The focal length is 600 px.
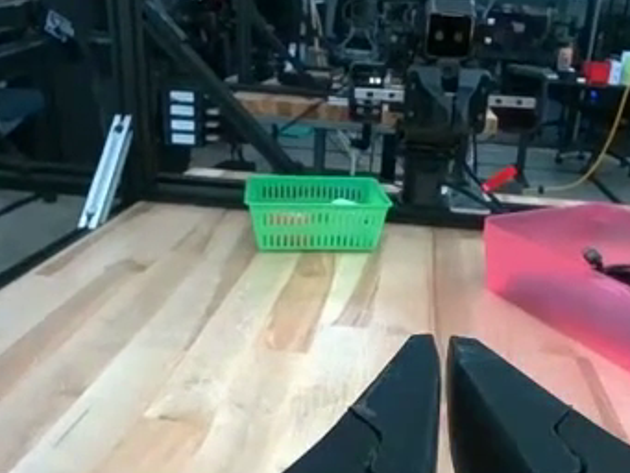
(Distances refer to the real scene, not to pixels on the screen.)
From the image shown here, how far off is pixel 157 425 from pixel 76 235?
1.209ft

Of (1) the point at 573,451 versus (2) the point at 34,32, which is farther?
(2) the point at 34,32

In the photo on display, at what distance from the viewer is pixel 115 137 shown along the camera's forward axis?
2.459 feet

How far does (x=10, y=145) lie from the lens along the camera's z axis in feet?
2.804

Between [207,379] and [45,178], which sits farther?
[45,178]

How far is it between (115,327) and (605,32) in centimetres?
449.2

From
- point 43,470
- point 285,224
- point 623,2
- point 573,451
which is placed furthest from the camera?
point 623,2

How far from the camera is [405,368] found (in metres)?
0.088

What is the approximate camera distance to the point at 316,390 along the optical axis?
40.7cm

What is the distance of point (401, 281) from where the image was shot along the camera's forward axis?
1.911ft

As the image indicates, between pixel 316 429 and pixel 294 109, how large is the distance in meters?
1.464

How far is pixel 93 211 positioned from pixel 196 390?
1.205 feet

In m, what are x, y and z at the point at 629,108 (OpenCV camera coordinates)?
(2.207, -0.911, 3.999)

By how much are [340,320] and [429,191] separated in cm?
30.0

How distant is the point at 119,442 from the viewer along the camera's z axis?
357mm

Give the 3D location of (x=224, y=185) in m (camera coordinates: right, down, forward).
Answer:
(-0.116, -0.066, 0.821)

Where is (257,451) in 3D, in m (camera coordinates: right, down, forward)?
(-0.032, 0.124, 0.348)

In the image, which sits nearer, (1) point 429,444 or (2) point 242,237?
(1) point 429,444

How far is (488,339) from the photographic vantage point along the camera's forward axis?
1.559 ft

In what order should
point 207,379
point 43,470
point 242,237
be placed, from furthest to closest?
point 242,237
point 207,379
point 43,470

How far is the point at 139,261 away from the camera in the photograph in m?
0.617

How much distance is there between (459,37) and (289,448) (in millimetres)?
418

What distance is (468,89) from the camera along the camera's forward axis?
57.8 centimetres
